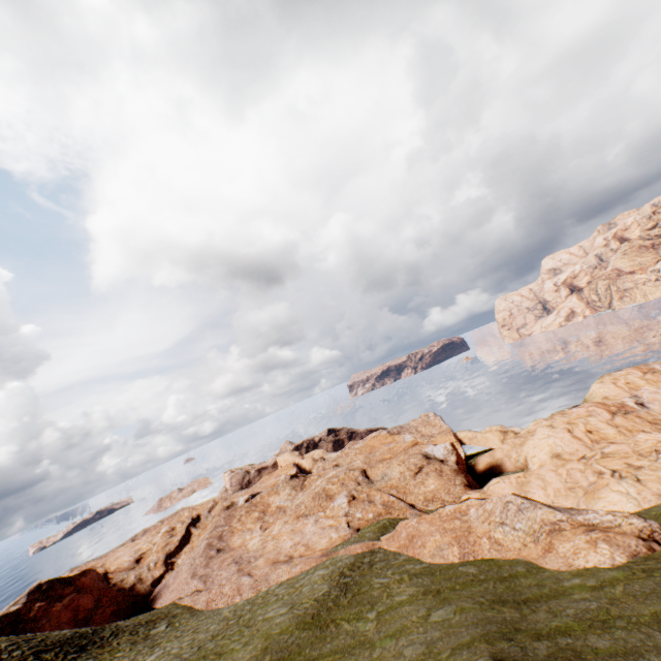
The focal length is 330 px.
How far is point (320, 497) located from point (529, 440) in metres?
28.7

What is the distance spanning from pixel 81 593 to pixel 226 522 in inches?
716

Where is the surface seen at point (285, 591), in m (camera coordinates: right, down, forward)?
(-3.32, 19.30, 24.45)

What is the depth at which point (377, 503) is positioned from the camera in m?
37.4

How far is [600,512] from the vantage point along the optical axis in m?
17.4

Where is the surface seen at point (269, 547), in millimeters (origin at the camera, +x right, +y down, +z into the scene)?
(-6723, 23784, 36156)

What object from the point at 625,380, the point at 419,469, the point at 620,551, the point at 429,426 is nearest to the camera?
the point at 620,551

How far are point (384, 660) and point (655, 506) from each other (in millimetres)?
18372

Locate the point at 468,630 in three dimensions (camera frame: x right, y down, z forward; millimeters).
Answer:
(4850, 10553, 11625)

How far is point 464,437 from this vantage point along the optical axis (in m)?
65.1

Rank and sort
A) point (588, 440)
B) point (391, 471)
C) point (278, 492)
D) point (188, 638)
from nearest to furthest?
point (188, 638) < point (588, 440) < point (391, 471) < point (278, 492)

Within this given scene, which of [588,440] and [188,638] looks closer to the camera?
[188,638]

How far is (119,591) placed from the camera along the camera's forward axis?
1671 inches

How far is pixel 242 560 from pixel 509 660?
1337 inches

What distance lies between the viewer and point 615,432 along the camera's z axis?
95.7 feet

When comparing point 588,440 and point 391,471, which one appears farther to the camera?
point 391,471

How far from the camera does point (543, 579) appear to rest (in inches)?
582

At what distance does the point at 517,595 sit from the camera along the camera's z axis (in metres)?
13.8

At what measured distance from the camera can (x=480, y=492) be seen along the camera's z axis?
1121 inches

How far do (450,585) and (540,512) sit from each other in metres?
6.86

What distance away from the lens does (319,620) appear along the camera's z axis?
1736 cm

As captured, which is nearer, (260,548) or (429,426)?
(260,548)

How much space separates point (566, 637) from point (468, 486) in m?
29.2
